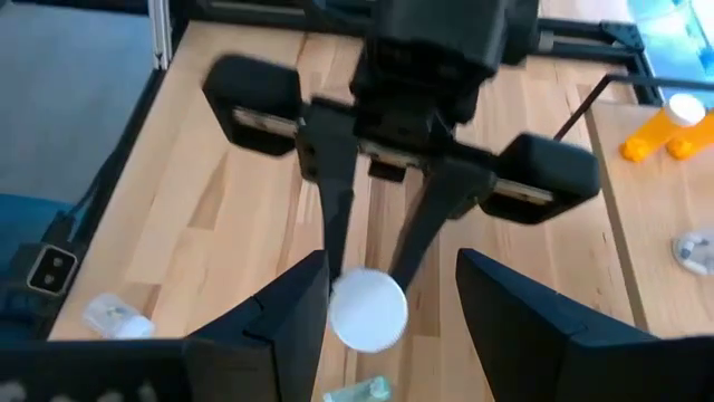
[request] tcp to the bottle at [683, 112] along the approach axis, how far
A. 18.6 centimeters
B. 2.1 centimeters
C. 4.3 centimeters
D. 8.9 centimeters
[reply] A.
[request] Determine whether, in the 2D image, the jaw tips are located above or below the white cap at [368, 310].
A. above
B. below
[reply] A.
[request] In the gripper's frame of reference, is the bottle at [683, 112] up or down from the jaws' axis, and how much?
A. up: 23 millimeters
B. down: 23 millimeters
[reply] A.
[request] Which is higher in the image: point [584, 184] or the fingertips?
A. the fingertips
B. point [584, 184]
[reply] B.
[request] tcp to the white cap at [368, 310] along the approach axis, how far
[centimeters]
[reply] 0.6 centimeters
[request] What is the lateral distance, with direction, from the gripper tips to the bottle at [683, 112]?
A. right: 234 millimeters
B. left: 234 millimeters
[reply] A.
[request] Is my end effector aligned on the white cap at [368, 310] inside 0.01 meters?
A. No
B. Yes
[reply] A.
